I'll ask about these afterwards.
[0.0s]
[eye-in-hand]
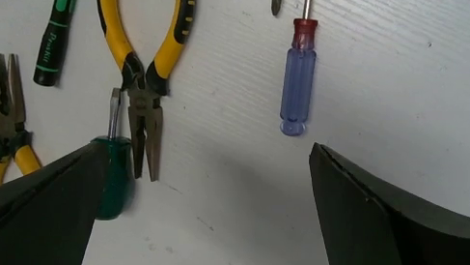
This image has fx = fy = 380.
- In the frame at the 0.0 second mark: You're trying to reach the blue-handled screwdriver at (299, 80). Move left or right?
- right
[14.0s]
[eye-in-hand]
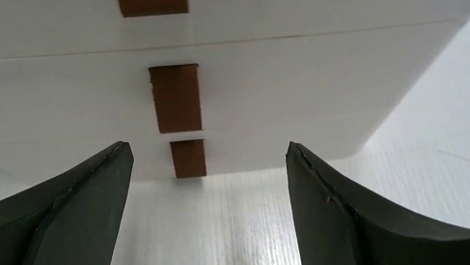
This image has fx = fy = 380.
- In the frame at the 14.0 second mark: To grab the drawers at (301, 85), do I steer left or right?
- right
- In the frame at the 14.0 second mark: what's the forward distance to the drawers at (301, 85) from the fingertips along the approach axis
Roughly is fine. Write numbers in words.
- two inches
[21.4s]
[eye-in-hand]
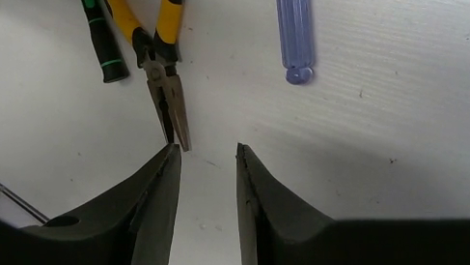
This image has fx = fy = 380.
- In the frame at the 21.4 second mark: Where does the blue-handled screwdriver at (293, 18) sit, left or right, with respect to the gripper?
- right
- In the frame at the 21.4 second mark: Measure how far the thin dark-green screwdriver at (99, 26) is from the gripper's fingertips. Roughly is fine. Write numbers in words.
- seven inches
